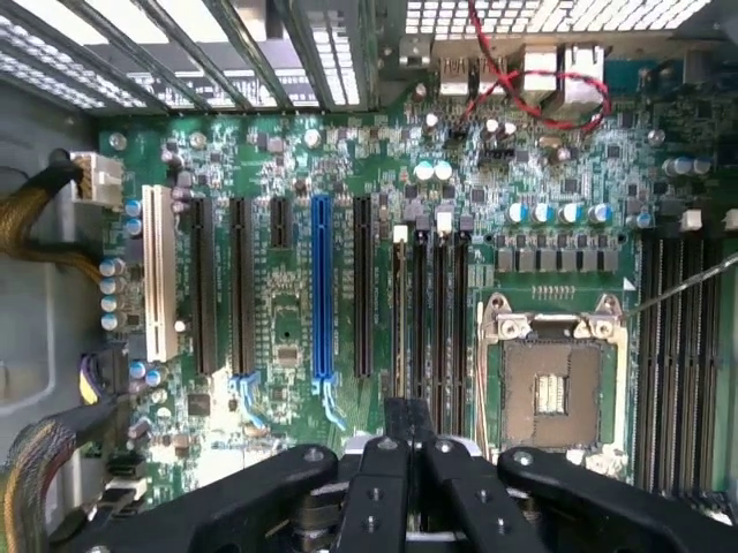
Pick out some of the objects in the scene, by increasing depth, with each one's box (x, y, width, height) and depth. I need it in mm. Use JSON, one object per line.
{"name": "black cable bundle", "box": [0, 156, 100, 126], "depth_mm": 165}
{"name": "green computer motherboard", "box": [100, 85, 636, 420], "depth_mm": 226}

